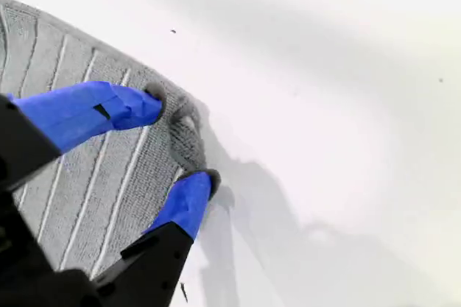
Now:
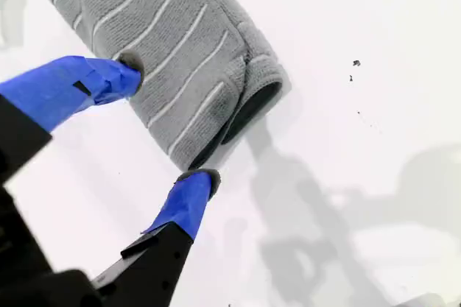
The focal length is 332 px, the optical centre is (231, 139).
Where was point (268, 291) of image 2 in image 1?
out of view
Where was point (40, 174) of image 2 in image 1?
out of view
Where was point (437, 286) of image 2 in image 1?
out of view
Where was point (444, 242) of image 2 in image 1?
out of view
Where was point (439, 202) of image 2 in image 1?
out of view
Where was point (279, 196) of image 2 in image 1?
out of view
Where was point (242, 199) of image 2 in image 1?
out of view
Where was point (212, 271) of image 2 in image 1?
out of view
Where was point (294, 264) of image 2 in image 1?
out of view
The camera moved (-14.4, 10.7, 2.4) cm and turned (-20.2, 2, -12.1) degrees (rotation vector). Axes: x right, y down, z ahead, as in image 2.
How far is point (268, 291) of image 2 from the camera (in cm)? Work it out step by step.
In image 1: out of view, so can't triangulate
Depth by eye: about 24.1 cm
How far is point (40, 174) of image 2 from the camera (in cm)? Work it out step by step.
In image 1: out of view, so can't triangulate
Depth by eye: about 34.0 cm
